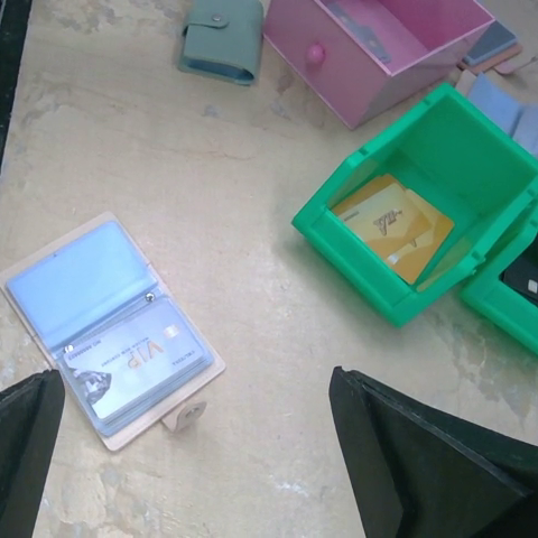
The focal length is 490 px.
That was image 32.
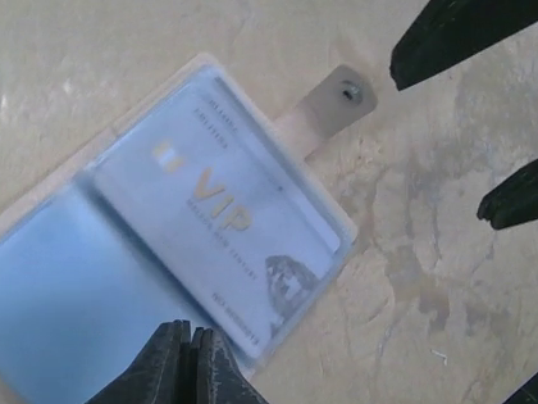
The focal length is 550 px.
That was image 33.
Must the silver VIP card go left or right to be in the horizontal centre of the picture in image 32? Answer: right
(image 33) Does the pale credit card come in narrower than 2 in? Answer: nope
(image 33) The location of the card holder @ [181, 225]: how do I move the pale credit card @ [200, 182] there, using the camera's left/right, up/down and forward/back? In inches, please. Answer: left 0.3, down 0.6, back 0.2
